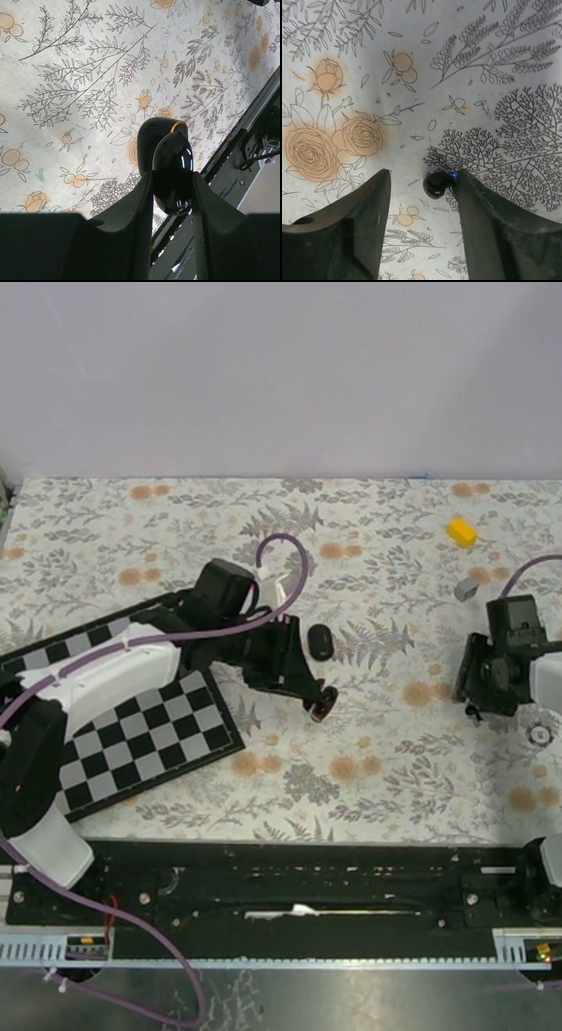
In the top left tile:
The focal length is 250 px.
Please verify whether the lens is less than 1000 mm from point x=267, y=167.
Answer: yes
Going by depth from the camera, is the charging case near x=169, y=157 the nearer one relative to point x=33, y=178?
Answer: yes
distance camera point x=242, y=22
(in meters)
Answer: 0.351 m
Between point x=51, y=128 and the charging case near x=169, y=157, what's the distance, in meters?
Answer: 0.124 m
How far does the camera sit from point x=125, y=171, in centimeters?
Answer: 27.4 cm
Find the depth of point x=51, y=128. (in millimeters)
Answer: 217 mm
